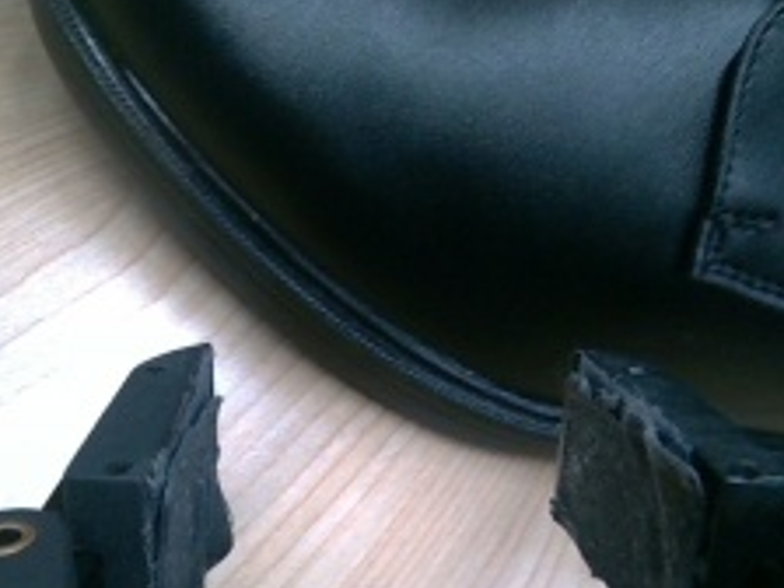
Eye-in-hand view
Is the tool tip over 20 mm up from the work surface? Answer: Yep
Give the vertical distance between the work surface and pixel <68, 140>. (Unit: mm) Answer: 0 mm
